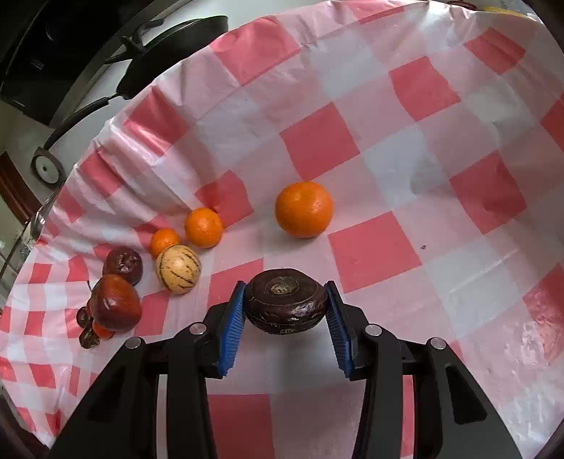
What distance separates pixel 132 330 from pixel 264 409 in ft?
0.61

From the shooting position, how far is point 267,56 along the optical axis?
13.1 cm

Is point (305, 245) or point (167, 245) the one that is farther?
point (167, 245)

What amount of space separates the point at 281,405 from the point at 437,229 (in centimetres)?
15.5

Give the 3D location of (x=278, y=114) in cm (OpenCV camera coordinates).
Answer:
(-0.3, -9.5, 16.7)

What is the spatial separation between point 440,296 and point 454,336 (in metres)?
0.03

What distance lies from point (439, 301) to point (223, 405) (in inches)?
5.95

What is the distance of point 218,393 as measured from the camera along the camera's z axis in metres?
0.12

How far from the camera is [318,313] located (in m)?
0.10

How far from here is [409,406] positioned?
0.07 m

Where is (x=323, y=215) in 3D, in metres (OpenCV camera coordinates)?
(0.030, -0.010, 0.160)

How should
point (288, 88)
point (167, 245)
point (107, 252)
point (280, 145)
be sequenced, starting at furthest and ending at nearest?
point (107, 252) → point (167, 245) → point (280, 145) → point (288, 88)

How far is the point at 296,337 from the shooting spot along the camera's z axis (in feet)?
0.42

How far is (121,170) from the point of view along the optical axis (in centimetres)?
18.1

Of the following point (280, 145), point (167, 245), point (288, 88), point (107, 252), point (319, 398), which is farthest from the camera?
point (107, 252)

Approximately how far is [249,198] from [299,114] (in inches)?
3.63

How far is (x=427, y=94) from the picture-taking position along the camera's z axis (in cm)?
13.0

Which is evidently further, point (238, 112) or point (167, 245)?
point (167, 245)

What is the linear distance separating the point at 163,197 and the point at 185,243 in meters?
0.06

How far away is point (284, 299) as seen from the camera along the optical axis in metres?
0.10

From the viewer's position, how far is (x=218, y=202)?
0.738 ft

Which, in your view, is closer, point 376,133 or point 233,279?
point 376,133

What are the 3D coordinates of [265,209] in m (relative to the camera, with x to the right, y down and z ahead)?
(-0.016, -0.019, 0.214)
